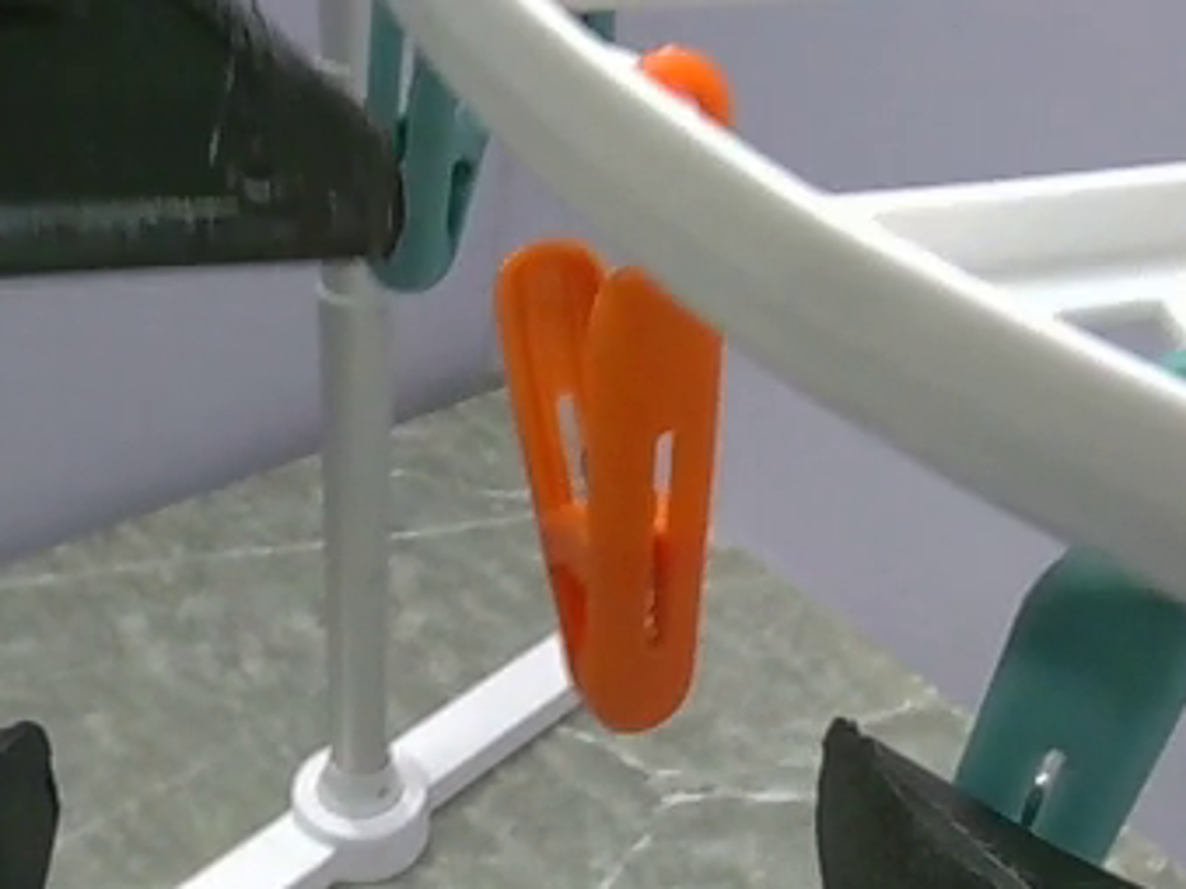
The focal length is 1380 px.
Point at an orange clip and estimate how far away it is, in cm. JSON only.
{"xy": [606, 358], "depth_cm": 14.2}
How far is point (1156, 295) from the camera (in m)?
0.11
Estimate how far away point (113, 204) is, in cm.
13.3
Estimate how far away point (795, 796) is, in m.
0.62
